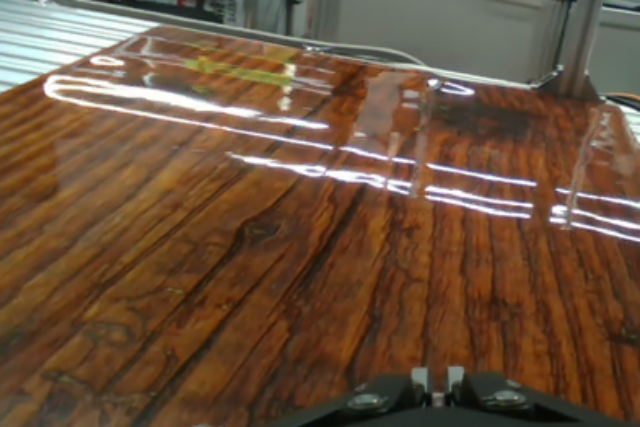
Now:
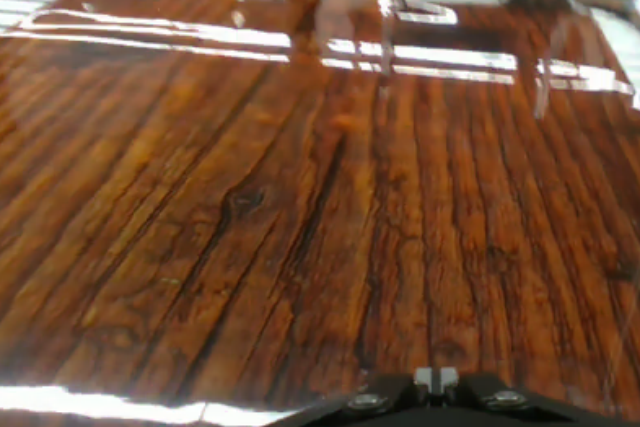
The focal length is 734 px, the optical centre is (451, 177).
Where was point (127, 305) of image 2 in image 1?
[129, 307]
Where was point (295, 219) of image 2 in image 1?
[305, 251]
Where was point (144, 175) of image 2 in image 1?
[167, 198]
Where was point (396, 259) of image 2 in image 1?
[399, 298]
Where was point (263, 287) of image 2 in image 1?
[263, 307]
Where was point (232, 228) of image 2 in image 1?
[242, 253]
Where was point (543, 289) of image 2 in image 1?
[543, 341]
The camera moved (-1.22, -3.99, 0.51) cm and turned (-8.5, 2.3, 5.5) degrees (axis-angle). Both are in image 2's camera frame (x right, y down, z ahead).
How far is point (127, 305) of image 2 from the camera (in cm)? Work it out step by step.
Same point in image 1: (129, 307)
Lens distortion: small
With the camera's turn undone = (129, 307) rotated by (8.5, -2.3, -5.5) degrees = (108, 230)
Parallax in y = 230 - 305 = -75 px
Pixels from centre = 230 - 177 = 53 px
Depth = (focal length * move down - pixels from centre * move ahead) / parallax = (734 * (-3.99) - 53 * 0.51) / (-75) = (-2928.66 - 27.03) / (-75) = -2955.69 / (-75) = 39.4 cm
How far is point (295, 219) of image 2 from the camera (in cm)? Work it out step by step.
Same point in image 1: (305, 251)
Lens distortion: small
With the camera's turn undone = (305, 251) rotated by (8.5, -2.3, -5.5) degrees = (278, 157)
Parallax in y = 157 - 219 = -62 px
Pixels from centre = 157 - 177 = -20 px
Depth = (focal length * move down - pixels from centre * move ahead) / parallax = (734 * (-3.99) - (-20) * 0.51) / (-62) = (-2928.66 - (-10.2)) / (-62) = -2918.46 / (-62) = 47.1 cm
